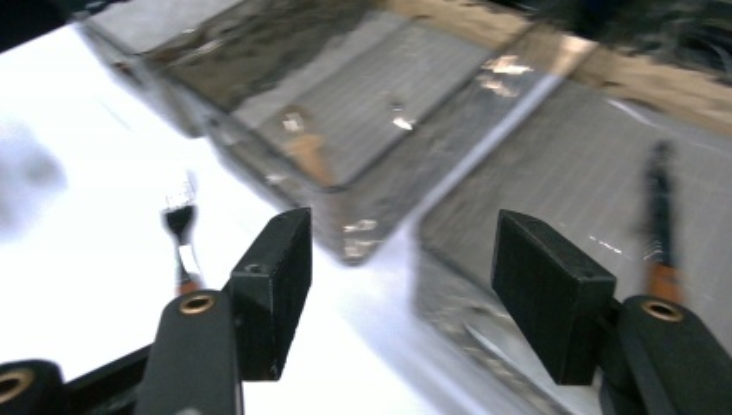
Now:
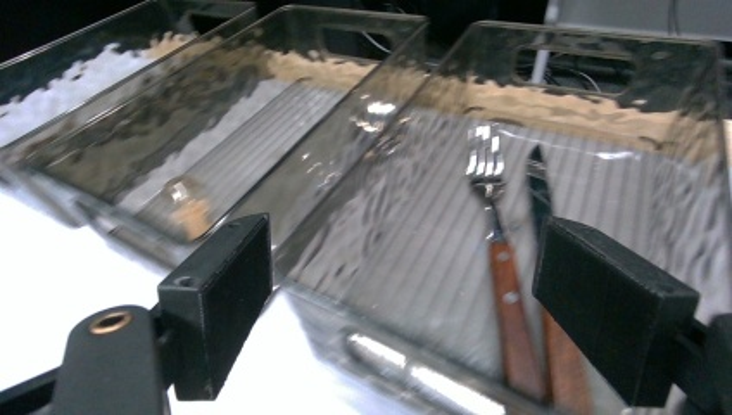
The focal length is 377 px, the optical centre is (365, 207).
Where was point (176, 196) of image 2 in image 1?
[289, 125]
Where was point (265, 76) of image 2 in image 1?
[380, 7]
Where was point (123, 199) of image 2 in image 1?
[239, 118]
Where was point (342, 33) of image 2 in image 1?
out of view
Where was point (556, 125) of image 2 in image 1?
[709, 120]
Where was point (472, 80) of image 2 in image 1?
[621, 51]
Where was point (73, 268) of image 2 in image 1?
[191, 177]
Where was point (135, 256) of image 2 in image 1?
[251, 179]
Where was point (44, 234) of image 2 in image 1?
[164, 138]
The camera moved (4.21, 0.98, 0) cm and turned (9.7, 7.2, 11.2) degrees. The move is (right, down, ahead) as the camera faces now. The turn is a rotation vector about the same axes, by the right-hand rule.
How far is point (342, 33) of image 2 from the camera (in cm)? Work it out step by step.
Same point in image 1: out of view, so can't triangulate
Estimated depth: about 36.0 cm
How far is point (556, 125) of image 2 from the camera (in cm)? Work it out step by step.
Same point in image 1: (709, 120)
Lens distortion: small
Without the rotation = (709, 120) rotated by (-9.7, -7.2, -11.2) degrees = (607, 138)
Parallax in x = 607 - 556 = 51 px
Pixels from centre = 607 - 365 = 242 px
Depth = (focal length * move right - pixels from centre * move ahead) / parallax = (377 * 4.21 - 242 * 0) / 51 = (1587.17 - 0) / 51 = 1587.17 / 51 = 31.1 cm
